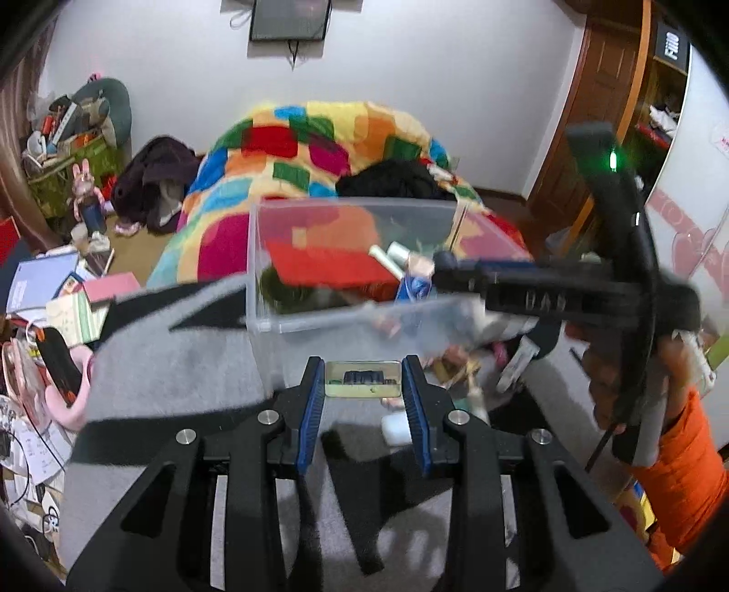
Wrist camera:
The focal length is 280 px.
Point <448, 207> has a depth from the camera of 32 centimeters.
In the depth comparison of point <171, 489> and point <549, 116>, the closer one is point <171, 489>.
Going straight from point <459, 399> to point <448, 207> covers 22 centimeters.
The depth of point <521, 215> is 203 centimeters.
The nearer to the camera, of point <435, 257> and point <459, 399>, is point <459, 399>.
